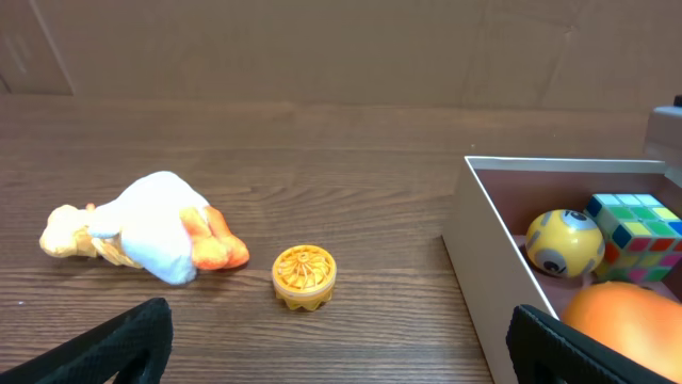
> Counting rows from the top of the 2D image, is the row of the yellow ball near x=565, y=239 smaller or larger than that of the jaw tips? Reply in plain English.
The row number is smaller for the yellow ball near x=565, y=239.
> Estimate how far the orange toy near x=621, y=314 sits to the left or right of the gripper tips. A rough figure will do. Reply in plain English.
Close to 146 mm right.
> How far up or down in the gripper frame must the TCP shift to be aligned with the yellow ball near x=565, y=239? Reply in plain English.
You'd move 83 mm down.
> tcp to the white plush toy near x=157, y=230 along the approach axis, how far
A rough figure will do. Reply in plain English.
Around 145 mm to go.
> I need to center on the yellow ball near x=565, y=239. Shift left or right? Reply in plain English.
I'm going with right.
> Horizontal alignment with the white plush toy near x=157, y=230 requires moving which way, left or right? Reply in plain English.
From what I can see, left.
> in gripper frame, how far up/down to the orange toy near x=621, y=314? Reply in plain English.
Go 62 mm down.
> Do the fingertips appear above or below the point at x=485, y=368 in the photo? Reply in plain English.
In the photo, the fingertips are above the point at x=485, y=368.
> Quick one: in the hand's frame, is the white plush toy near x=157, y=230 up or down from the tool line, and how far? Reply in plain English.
You'd move 64 mm down.
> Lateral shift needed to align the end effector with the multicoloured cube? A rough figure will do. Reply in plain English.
Something like 248 mm right.
